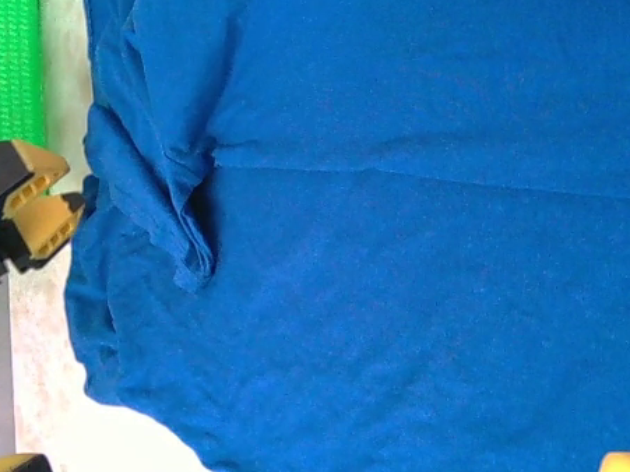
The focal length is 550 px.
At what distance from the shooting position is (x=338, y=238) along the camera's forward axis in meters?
0.295

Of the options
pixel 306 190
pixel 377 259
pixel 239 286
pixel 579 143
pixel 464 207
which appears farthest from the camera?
pixel 239 286

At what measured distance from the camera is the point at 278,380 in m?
0.327

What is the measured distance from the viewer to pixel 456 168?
244mm

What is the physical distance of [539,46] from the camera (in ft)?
0.715

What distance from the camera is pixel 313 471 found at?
0.307m

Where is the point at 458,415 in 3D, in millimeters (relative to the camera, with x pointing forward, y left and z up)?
(243, -65, -81)

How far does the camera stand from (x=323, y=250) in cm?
30.2

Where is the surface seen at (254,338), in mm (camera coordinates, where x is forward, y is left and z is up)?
(342, 37, -64)

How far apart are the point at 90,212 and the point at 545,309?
40.6 centimetres

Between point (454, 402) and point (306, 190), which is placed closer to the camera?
point (454, 402)

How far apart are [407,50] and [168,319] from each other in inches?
10.04

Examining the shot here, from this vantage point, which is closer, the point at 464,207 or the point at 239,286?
the point at 464,207

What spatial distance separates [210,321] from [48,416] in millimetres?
389

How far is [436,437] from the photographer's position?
251 mm

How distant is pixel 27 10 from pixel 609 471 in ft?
2.280

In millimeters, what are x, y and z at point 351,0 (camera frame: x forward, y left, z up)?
(285, -18, 119)

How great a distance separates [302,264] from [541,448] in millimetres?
156

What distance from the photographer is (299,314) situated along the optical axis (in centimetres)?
31.5

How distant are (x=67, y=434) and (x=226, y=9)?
483mm

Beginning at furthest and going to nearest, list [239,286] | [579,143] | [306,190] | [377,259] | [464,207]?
[239,286]
[306,190]
[377,259]
[464,207]
[579,143]

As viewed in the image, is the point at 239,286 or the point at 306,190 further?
the point at 239,286

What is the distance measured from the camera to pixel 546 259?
21.6 cm
